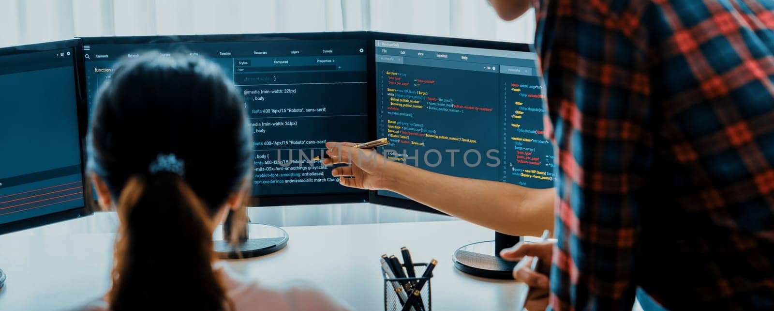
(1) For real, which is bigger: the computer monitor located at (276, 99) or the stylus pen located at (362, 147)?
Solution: the computer monitor
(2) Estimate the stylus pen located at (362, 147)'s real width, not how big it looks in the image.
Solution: 0.01 m
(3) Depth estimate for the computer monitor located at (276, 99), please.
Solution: 2.16 m
